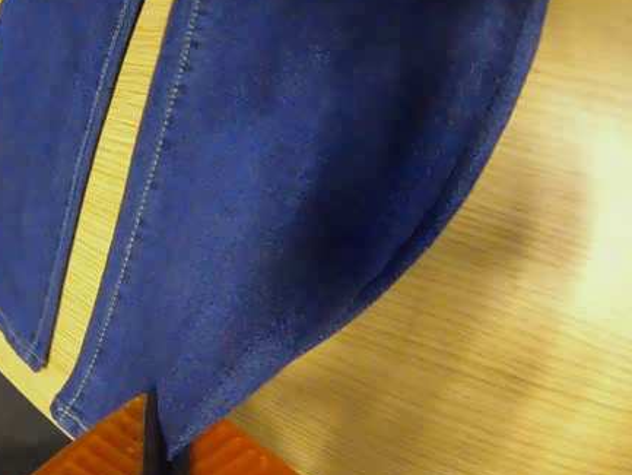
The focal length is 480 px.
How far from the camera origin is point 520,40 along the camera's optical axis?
0.139 m

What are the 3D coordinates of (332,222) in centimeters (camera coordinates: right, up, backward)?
(0.6, 0.6, -17.1)

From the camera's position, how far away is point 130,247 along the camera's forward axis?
0.215m

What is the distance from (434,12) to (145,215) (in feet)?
0.532

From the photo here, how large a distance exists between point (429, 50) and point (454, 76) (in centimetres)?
1.3

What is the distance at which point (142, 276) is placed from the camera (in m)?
0.212

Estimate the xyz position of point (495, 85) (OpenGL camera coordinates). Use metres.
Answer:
(0.066, 0.056, -0.148)

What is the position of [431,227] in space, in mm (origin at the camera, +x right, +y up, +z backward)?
(42, 4, -164)

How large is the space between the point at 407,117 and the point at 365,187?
3.2 centimetres

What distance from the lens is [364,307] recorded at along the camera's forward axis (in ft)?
0.576

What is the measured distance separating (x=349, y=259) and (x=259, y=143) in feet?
0.199

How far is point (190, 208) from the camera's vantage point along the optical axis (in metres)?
0.196

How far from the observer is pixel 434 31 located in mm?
149

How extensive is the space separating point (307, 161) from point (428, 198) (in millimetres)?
47

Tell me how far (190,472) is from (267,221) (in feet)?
0.349

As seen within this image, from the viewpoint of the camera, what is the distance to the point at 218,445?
0.393ft

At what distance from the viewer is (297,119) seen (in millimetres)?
170

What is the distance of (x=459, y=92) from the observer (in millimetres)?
151
